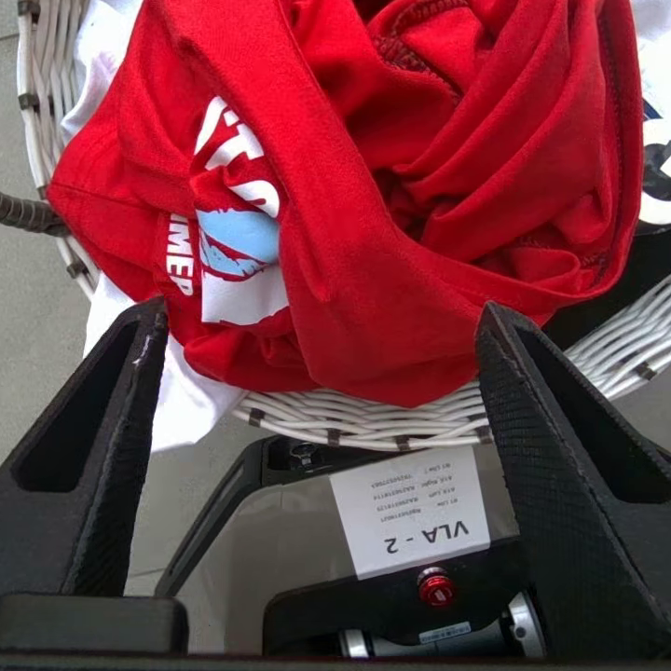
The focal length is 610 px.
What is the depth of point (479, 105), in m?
0.198
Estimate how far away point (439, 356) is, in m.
0.236
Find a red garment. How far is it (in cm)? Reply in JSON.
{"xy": [431, 127], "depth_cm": 20.4}
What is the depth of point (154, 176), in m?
0.234
